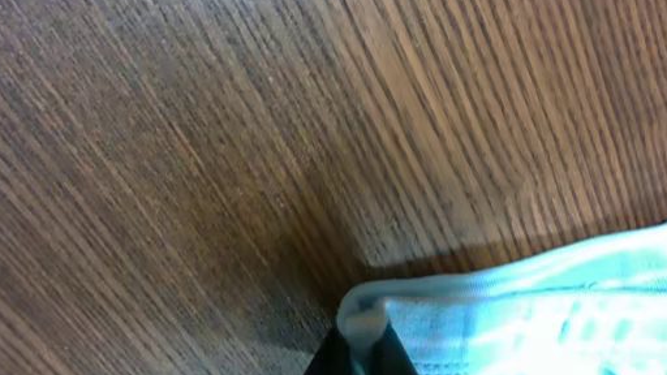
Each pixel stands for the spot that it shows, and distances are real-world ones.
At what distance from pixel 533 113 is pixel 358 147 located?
39mm

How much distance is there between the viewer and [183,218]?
8.9 centimetres

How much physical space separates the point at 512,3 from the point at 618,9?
24 millimetres

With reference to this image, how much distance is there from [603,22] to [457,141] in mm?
40

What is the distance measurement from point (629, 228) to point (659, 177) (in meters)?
0.01

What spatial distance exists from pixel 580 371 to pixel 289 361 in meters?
0.08

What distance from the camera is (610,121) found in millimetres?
92

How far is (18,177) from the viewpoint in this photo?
0.09 metres

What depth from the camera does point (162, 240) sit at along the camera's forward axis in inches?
3.54

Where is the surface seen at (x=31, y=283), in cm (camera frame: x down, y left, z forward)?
(2.0, 6.1, 9.0)

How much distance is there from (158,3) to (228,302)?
2.41 inches

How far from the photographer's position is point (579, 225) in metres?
0.10

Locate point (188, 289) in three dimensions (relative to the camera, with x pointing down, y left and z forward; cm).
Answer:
(2.2, 3.1, 9.3)

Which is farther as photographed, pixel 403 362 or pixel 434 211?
pixel 434 211

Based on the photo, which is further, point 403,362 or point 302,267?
point 302,267

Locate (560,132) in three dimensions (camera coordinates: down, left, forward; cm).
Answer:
(-1.3, -5.1, 9.2)

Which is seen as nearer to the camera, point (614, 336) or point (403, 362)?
point (403, 362)

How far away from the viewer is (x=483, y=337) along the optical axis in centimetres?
9.9

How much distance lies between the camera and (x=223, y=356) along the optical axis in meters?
0.10

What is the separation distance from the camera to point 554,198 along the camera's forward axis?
0.314ft

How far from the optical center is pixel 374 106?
0.09 metres
